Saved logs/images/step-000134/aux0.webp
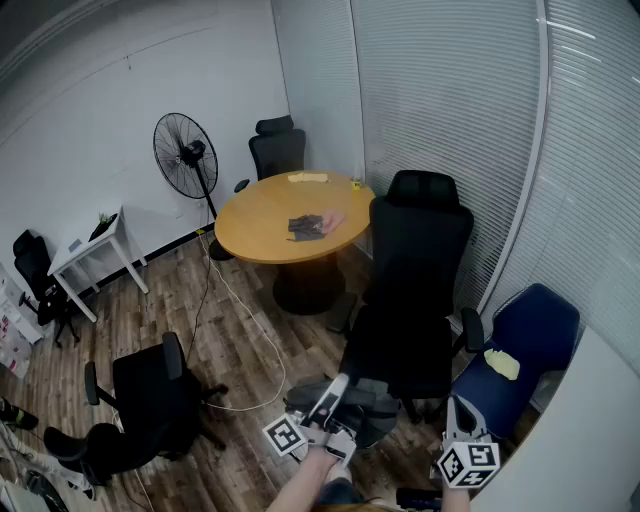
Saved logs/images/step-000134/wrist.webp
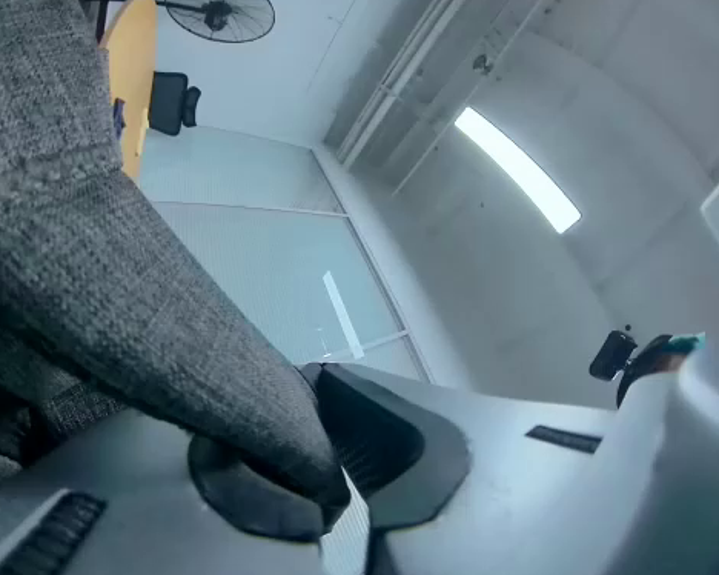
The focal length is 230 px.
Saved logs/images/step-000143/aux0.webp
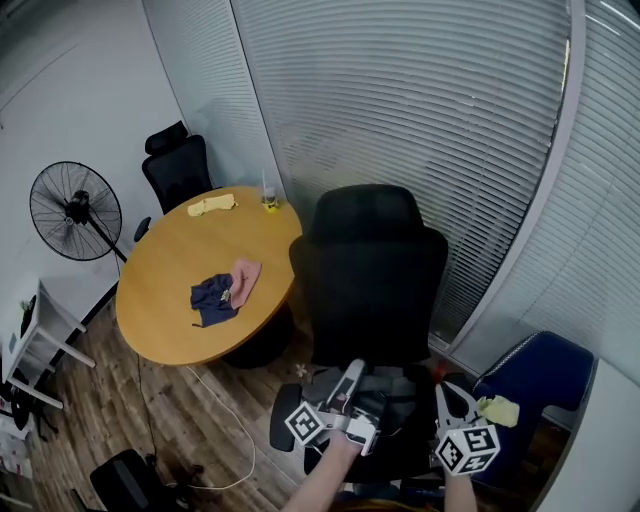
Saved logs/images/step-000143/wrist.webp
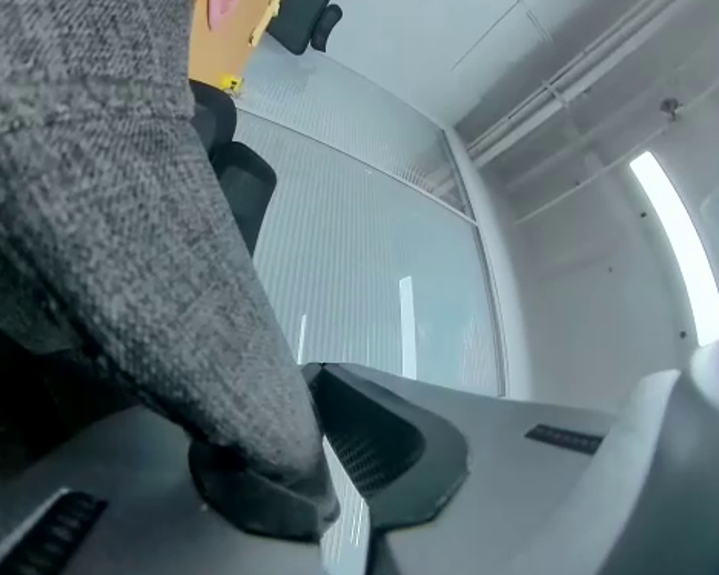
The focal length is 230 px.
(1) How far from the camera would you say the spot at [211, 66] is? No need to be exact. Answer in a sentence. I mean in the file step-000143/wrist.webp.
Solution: I'd estimate 0.3 metres.
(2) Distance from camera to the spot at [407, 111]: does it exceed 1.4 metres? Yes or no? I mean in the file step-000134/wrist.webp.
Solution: yes
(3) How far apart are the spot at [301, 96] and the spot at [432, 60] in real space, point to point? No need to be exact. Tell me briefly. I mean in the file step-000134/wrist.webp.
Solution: Estimated: 1.5 metres.
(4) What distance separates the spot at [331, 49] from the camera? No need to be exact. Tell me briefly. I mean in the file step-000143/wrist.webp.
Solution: 1.2 metres.
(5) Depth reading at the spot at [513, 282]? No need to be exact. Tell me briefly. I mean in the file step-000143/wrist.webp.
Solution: 1.6 metres, roughly.
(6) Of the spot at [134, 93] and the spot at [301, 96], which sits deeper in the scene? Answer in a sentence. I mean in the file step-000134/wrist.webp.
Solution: The spot at [301, 96] is the farther one.
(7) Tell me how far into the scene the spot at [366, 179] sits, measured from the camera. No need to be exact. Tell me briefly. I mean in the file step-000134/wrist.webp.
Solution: About 2.6 metres from the camera.
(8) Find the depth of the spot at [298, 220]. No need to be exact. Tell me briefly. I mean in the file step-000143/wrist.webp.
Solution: Looks like 0.7 metres.
